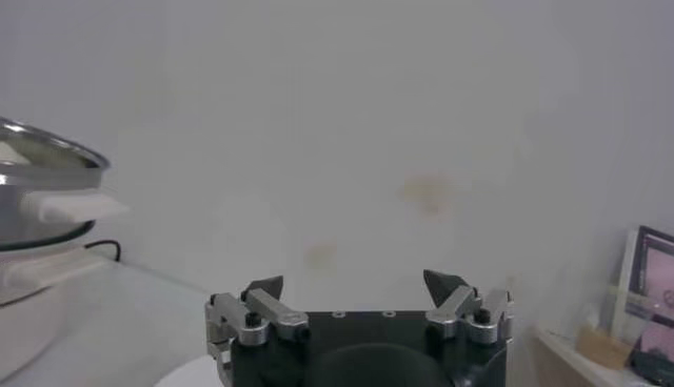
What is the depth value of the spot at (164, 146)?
around 25.2 inches
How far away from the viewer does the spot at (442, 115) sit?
around 23.5 inches
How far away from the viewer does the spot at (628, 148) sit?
around 23.0 inches
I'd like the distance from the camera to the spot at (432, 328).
around 6.1 inches
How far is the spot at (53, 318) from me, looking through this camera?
around 14.7 inches
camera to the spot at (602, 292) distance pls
around 21.2 inches
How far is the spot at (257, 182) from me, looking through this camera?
around 25.0 inches
